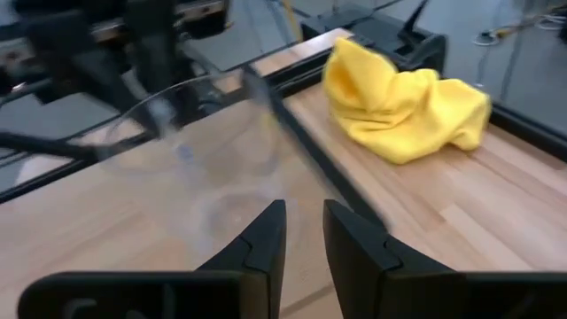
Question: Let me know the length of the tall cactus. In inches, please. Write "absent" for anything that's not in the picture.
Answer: absent

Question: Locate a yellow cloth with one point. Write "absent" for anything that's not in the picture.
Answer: (x=403, y=105)

